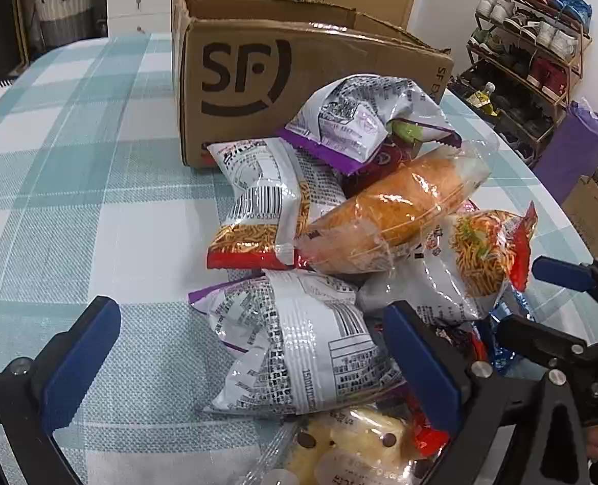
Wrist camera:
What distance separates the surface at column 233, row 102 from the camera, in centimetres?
Roughly 17.6 centimetres.
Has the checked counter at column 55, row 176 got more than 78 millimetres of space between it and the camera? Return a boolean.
True
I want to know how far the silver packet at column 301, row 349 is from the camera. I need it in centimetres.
Roughly 10.3 centimetres.
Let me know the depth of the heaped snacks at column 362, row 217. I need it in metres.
Roughly 0.124 metres.
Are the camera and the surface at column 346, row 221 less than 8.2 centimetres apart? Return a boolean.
False
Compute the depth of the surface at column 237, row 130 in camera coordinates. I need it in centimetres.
Roughly 19.4 centimetres.
